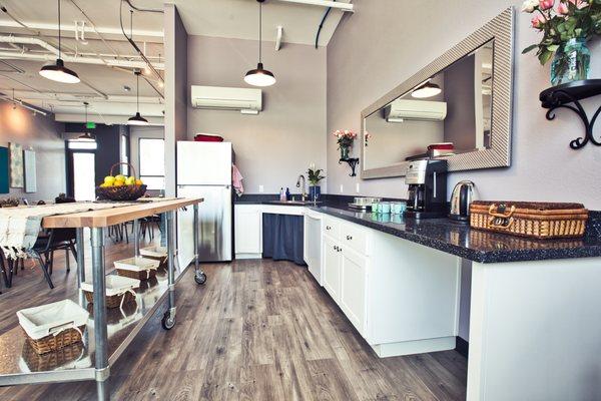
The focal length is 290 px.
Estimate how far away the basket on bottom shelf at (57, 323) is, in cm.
141.3
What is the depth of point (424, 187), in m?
1.905
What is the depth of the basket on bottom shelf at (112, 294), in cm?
190.2
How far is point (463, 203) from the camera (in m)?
1.601
